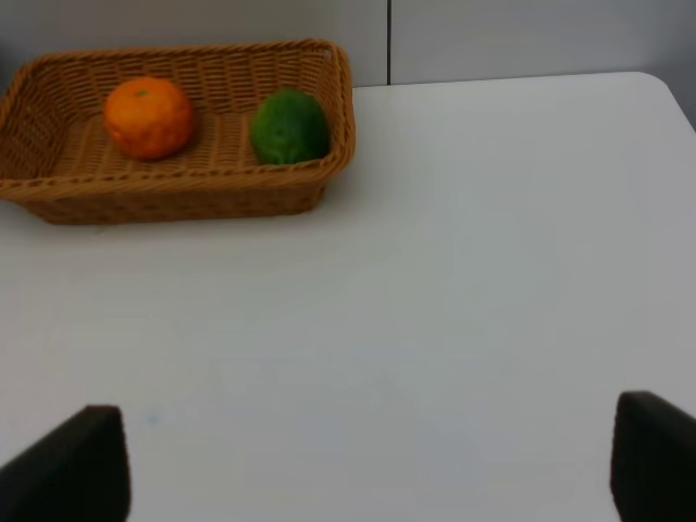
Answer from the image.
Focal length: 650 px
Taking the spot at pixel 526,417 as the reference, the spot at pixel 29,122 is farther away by 16.8 centimetres.
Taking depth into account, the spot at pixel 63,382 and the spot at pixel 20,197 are 14.0 centimetres apart.
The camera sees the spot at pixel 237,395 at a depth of 42.4 centimetres.
